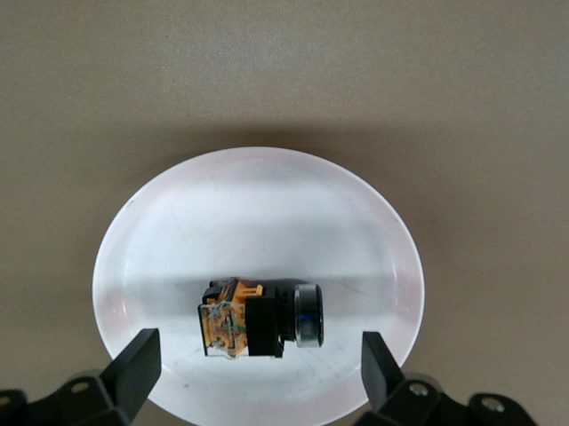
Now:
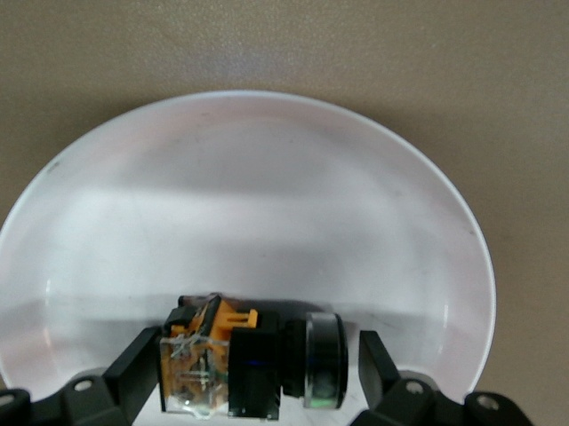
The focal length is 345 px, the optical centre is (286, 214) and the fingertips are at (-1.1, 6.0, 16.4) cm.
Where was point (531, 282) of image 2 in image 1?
[457, 252]
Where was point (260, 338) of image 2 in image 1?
[264, 301]
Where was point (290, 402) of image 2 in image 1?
[288, 345]
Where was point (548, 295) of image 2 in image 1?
[471, 259]
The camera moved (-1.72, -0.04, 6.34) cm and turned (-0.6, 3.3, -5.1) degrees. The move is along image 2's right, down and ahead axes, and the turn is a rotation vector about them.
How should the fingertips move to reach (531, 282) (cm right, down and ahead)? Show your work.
Match in image 1: (457, 252)
Lens distortion: small
Without the rotation = (457, 252) rotated by (0.6, -3.3, 5.1) degrees = (429, 261)
Shift in x = 429 - 531 = -102 px
Pixels from centre = 429 - 286 = 143 px
Depth = (focal length × move right - pixels from centre × move ahead) / shift = (345 × (-1.72) - 143 × 6.34) / (-102) = (-593.4 - 906.62) / (-102) = -1500.02 / (-102) = 14.7 cm
Right of the camera = (x - centre x) × depth / focal length = (531 - 286) × 14.7 / 345 = 10.4 cm
Down from the camera = (y - centre y) × depth / focal length = (282 - 214) × 14.7 / 345 = 2.9 cm
Offset = (right, down, depth) - fingertips = (10.4, 2.9, 14.7) - (-1.1, 6.0, 16.4) = (11.5, -3.1, -1.7) cm
If I closed now, would that point be between the fingertips? no
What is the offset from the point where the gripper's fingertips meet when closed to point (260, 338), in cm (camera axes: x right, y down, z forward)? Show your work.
Match in image 1: (264, 301)
Lens distortion: small
Without the rotation = (264, 301) rotated by (0.6, -3.3, 5.1) degrees = (237, 294)
Shift in y = 294 - 338 = -44 px
Pixels from centre = 294 - 214 = 80 px
Depth = (focal length × move down - pixels from centre × move ahead) / shift = (345 × (-0.04) - 80 × 6.34) / (-44) = (-13.8 - 507.2) / (-44) = -521 / (-44) = 11.8 cm
Right of the camera = (x - centre x) × depth / focal length = (260 - 286) × 11.8 / 345 = -0.9 cm
Down from the camera = (y - centre y) × depth / focal length = (338 - 214) × 11.8 / 345 = 4.2 cm
Offset = (right, down, depth) - fingertips = (-0.9, 4.2, 11.8) - (-1.1, 6.0, 16.4) = (0.2, -1.8, -4.6) cm
If I closed now, would that point be between the fingertips? no
